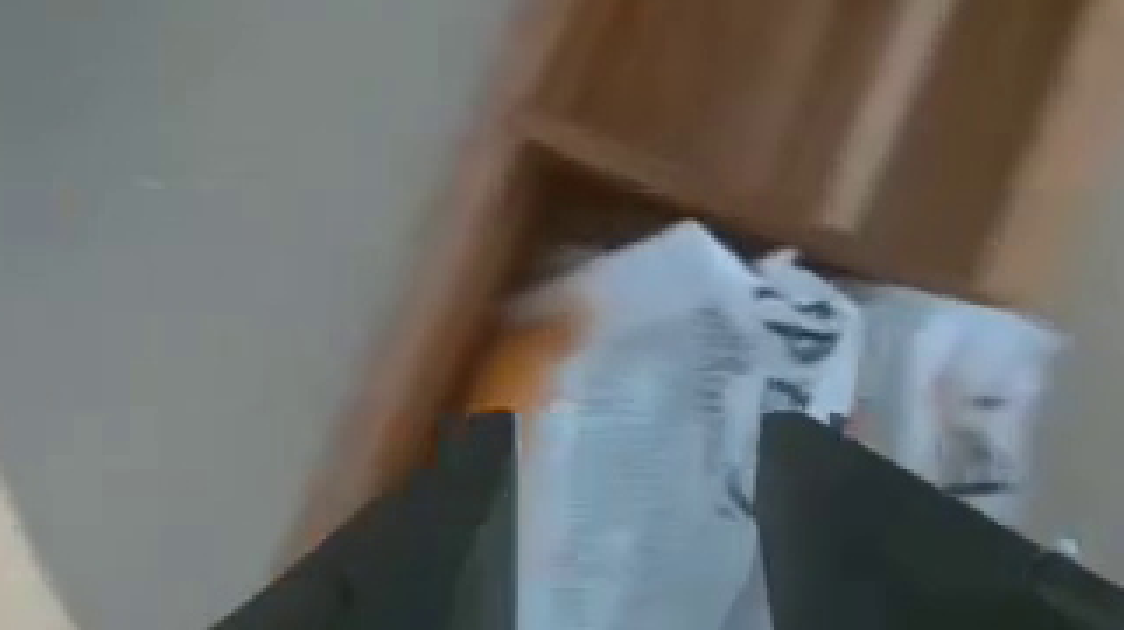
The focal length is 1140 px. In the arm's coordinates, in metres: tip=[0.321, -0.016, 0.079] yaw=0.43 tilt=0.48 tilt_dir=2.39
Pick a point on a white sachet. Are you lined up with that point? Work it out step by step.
White sachet: pixel (635, 502)
Going straight down, the gripper lands at: (670, 440)
Error right in the image ≈ -0.004 m
Error up in the image ≈ -0.007 m
Image right, in the arm's axes = (cos(yaw), sin(yaw)) = (cos(0.43), sin(0.43)) = (0.909, 0.417)
Image up, in the arm's axes = (-sin(yaw), cos(yaw)) = (-0.417, 0.909)
Move = error right × image right + error up × image up = -0.004 × (0.909, 0.417) + (-0.007) × (-0.417, 0.909) = (-0.001, -0.008) m
Goal = tip + move = (0.321, -0.016) + (-0.001, -0.008) = (0.320, -0.024) m
Length of the move = √((-0.001)² + (-0.008)²) = 0.008 m
Lined up (within 0.02 m)? 0.008 < 0.02, so yes
